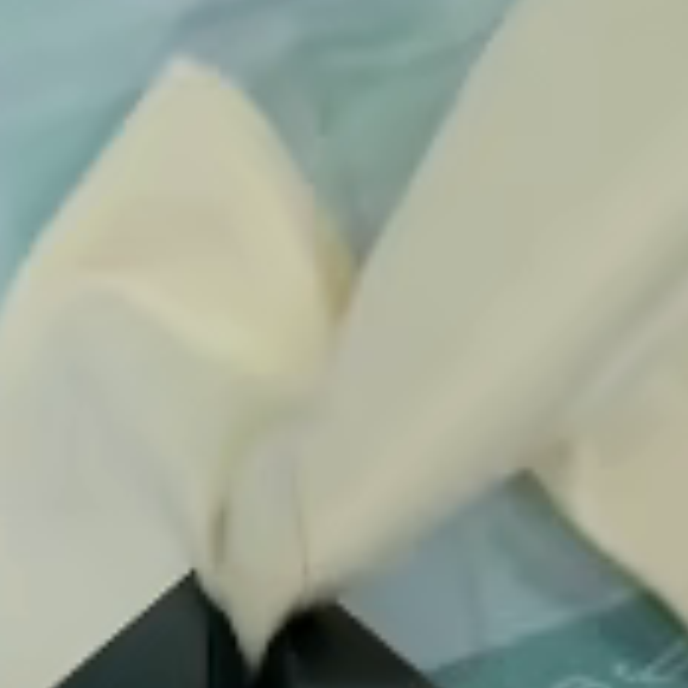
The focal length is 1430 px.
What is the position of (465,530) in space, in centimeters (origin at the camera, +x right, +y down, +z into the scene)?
(3.1, 4.8, 36.4)

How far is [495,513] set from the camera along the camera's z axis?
36.6cm

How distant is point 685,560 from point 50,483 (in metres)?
0.16

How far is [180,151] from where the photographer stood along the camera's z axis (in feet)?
1.10

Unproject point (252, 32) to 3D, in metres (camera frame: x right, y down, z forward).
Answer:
(-0.023, -0.076, 0.351)

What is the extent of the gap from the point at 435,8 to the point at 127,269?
0.10m

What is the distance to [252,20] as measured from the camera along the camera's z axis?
1.151 ft

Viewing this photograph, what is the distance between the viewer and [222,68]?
35.0 centimetres

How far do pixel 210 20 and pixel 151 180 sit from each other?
0.04 metres

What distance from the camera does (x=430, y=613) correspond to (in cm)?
36.3

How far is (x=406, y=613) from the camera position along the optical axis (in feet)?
1.19

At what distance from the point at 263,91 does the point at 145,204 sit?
44mm

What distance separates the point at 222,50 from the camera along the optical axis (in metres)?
0.35

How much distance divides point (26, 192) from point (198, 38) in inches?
2.21

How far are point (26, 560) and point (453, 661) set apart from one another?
113mm

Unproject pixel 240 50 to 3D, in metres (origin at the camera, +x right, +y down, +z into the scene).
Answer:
(-0.025, -0.072, 0.351)

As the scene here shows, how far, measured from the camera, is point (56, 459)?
32.5 centimetres

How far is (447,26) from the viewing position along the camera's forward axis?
0.36 m
